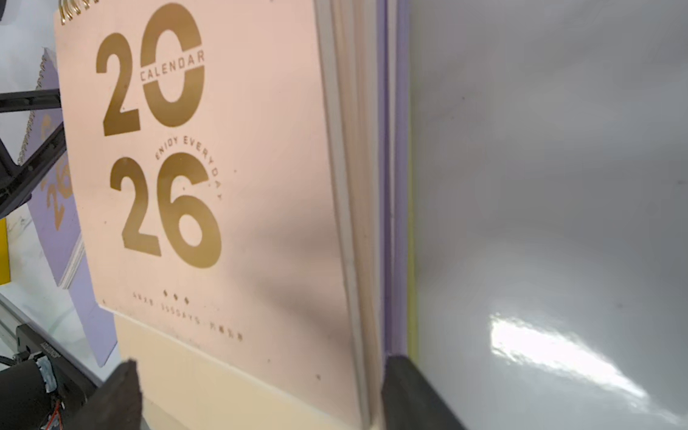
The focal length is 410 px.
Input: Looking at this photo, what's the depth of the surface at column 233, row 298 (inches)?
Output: That's 5.1 inches.
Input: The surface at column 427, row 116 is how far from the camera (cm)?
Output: About 15.2 centimetres.
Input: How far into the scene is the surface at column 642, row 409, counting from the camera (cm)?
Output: Close to 13.7 centimetres.
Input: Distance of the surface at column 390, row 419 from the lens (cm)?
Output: The depth is 10.3 centimetres.
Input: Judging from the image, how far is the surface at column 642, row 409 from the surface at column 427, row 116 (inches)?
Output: Best guess: 3.8 inches.
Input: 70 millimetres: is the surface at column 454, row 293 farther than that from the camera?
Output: yes
